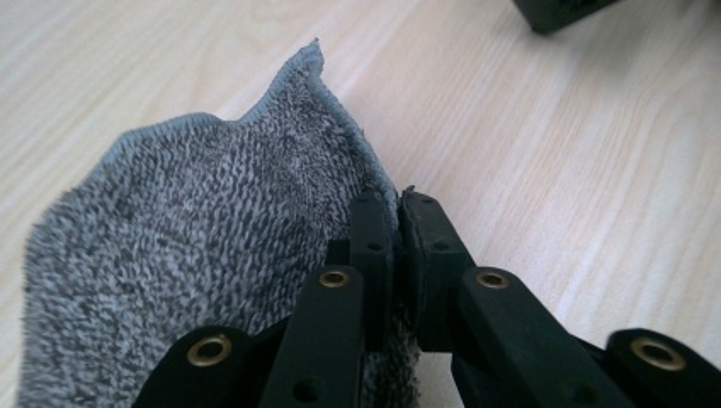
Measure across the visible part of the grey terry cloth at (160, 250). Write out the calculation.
True size ≈ 12.4 cm
Opposite edges: (25, 327), (362, 136)
Size in pixels = √((362 - 25)² + (327 - 136)²) = 387 px
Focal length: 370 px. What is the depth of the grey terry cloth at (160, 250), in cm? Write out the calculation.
Depth = focal length · true size / size in pixels = 370 · 12.4 / 387 = 11.9 cm
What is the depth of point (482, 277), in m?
0.07
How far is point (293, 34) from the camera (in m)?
0.18
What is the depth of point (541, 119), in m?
0.15
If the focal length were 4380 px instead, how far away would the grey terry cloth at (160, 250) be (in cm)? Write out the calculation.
Depth = focal length · true size / size in pixels = 4380 · 12.4 / 387 = 140.3 cm
